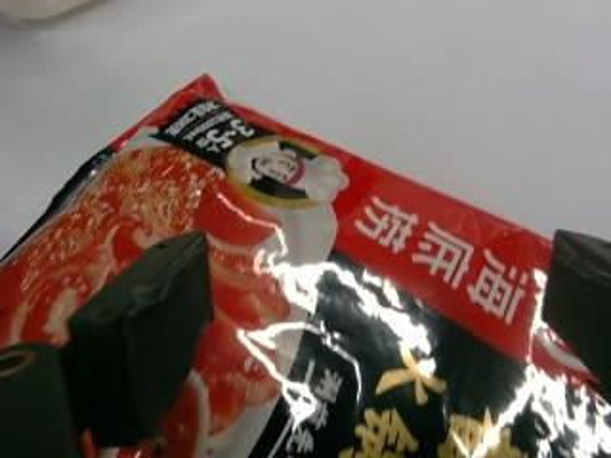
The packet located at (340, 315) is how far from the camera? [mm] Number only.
117
